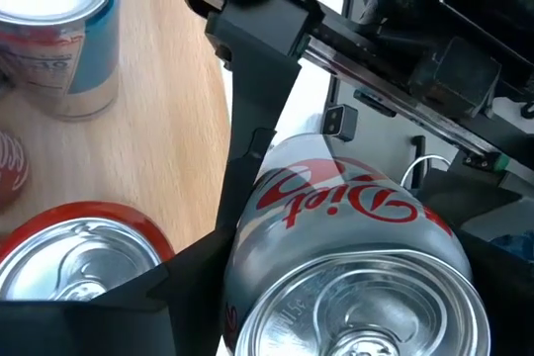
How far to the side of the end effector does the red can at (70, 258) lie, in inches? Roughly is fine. Maybe 3 in left.
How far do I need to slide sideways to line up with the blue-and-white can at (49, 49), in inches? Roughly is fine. Roughly 4 in left for the blue-and-white can at (49, 49).
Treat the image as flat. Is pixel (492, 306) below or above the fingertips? Pixel (492, 306) appears below the fingertips in the image.
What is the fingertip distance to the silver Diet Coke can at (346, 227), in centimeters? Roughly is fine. I estimate 4 cm.
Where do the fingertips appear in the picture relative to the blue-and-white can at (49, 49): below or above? The fingertips appear below the blue-and-white can at (49, 49) in the picture.
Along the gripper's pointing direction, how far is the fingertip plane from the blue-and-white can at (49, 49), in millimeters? 20 mm from the fingertips.
